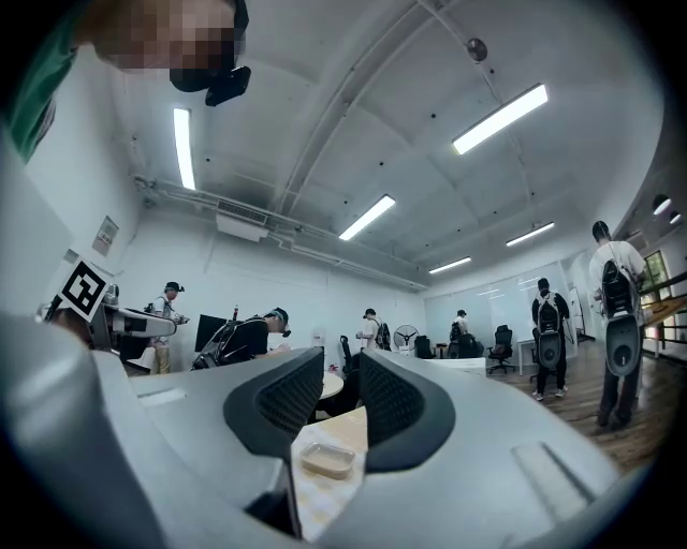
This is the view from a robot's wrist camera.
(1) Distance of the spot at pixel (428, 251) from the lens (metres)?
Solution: 4.537 metres
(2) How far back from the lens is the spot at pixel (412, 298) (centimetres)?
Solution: 508.5 centimetres
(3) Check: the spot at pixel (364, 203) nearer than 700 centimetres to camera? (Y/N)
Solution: Y
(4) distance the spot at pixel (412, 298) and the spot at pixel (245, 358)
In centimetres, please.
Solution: 516.6 centimetres
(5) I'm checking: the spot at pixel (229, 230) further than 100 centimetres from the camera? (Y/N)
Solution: Y
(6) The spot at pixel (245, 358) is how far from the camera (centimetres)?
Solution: 92.5 centimetres
